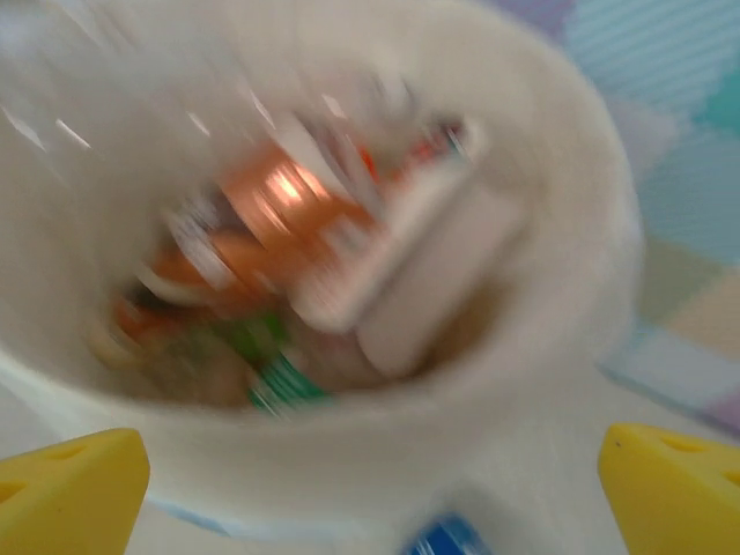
**Which of the surface at [502, 187] and the surface at [475, 201] is at the front, depth-wise?**
surface at [475, 201]

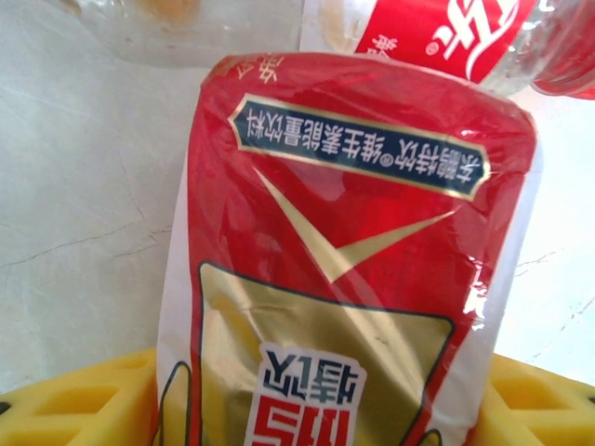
**Which of the surface at [587, 124] and the surface at [390, 132] is at the front, depth-wise?**
surface at [390, 132]

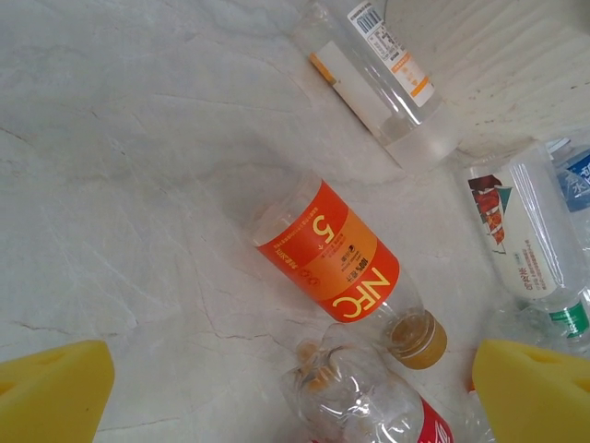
**Which of the surface at [110, 203] and the surface at [377, 49] is at the front, depth-wise?**
surface at [110, 203]

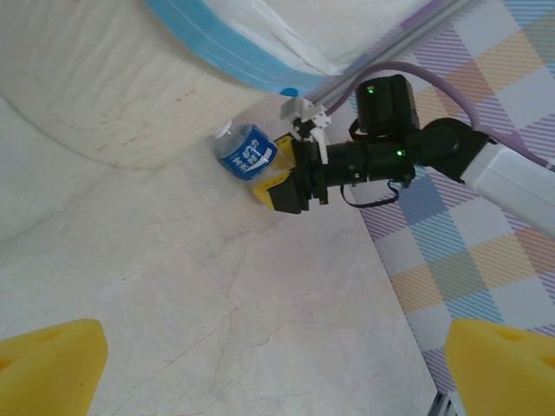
**Which of the surface at [511, 344] and the surface at [430, 386] is at the front, depth-wise?**
surface at [511, 344]

